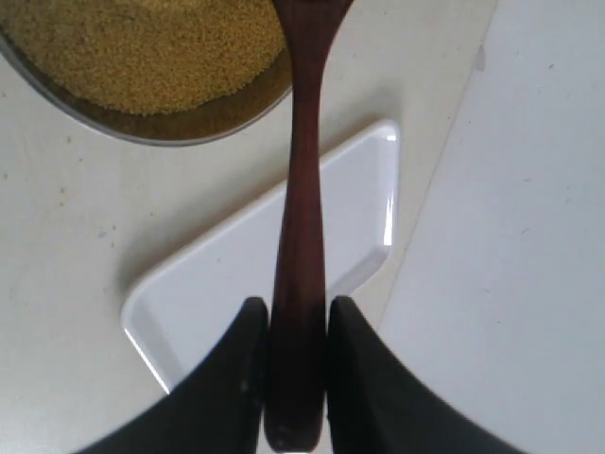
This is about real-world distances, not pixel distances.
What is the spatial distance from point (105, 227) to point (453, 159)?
36.1cm

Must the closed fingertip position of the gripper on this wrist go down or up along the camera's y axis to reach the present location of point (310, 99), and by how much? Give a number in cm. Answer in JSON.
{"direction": "up", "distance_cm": 5.8}

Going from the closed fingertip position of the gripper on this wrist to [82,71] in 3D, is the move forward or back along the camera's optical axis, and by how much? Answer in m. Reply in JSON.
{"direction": "forward", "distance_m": 0.048}

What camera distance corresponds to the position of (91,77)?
17.1 centimetres

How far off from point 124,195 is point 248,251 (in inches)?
4.63

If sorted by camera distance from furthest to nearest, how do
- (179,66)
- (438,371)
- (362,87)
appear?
1. (438,371)
2. (362,87)
3. (179,66)

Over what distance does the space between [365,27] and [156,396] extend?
1.039 ft

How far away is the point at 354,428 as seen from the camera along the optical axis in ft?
0.244

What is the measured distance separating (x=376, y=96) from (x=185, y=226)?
0.595 feet

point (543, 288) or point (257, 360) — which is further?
point (543, 288)

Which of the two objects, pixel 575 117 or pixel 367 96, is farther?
pixel 575 117

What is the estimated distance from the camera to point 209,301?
1.150 feet

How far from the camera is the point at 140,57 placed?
18.2 cm

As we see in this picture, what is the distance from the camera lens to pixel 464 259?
1.656 feet

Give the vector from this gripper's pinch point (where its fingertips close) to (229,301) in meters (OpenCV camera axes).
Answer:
(-0.055, 0.042, 0.247)

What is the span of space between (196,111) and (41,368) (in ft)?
0.621

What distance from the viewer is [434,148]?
48.1 cm

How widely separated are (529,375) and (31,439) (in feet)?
1.435

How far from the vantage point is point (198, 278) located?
12.97 inches

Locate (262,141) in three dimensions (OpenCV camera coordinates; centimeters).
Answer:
(-2.5, -4.4, 30.9)

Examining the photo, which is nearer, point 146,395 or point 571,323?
point 146,395

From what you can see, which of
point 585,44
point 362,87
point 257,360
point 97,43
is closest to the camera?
point 257,360

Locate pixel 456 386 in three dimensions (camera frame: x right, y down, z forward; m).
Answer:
(0.181, 0.208, 0.545)

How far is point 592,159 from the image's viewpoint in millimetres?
393

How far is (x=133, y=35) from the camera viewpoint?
0.177 metres

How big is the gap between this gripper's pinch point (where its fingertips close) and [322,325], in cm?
1.7

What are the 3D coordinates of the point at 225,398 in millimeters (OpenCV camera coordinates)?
(-12, 30, 73)
